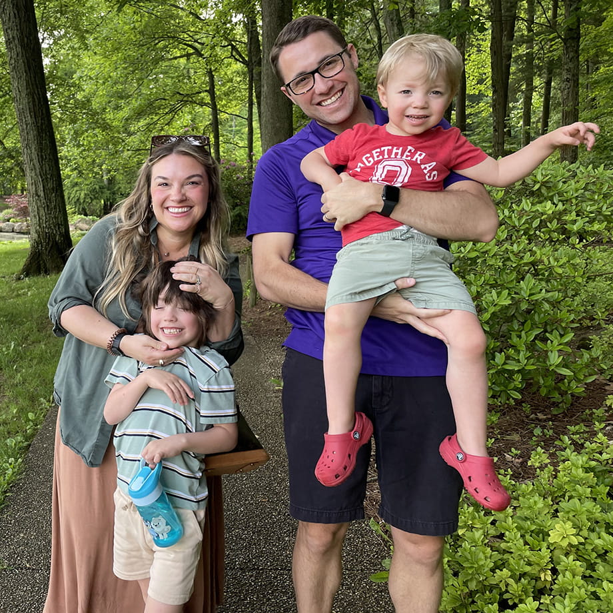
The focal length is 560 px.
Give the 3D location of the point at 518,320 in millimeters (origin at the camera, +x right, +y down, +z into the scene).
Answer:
(1469, 95, 3906)

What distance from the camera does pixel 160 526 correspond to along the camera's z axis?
1.84 metres

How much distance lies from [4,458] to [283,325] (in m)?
3.99

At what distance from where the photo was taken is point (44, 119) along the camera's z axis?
400 inches

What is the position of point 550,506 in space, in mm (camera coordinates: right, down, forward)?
(1213, 997, 2811)

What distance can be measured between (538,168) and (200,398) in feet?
10.4

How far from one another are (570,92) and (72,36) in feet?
43.5

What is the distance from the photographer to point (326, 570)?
2.22 metres

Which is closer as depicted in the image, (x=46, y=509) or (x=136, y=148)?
(x=46, y=509)

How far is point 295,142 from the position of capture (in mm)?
2271

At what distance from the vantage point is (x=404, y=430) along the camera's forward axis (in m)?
2.02

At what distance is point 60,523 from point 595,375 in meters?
3.56

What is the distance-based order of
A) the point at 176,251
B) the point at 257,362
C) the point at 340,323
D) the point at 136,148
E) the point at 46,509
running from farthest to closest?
the point at 136,148
the point at 257,362
the point at 46,509
the point at 176,251
the point at 340,323

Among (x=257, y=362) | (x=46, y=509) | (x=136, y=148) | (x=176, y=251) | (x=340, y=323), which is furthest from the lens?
(x=136, y=148)

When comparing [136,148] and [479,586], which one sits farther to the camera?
[136,148]

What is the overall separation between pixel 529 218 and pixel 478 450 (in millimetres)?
2595

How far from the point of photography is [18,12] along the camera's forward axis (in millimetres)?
9758

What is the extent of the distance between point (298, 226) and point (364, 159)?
360 mm

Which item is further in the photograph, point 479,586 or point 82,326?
point 479,586

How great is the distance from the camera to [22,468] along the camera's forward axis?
4371 mm

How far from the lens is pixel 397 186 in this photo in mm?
1937

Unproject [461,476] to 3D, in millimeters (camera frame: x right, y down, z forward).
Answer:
(526, 578, 1918)

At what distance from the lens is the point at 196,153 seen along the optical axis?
7.25 feet
